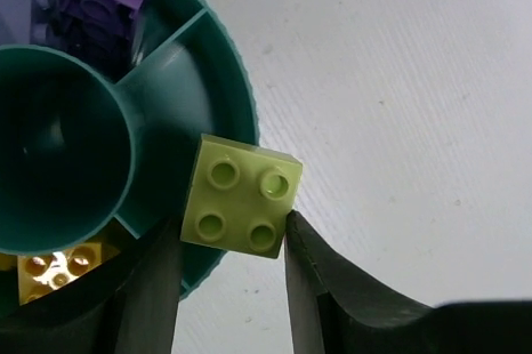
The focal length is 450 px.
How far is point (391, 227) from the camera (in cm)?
28.8
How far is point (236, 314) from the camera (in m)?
0.275
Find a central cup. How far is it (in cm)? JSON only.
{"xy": [21, 145], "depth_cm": 20.3}
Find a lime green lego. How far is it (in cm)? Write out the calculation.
Pixel: (239, 194)
Opposite edges: (228, 250), (254, 146)
Apparent size = sqrt((254 - 228)**2 + (250 - 146)**2) = 107 px
Physical size ~ 3.3 cm
Depth = focal length * physical size / apparent size = 450 * 3.3 / 107 = 13.9 cm
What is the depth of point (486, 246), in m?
0.303
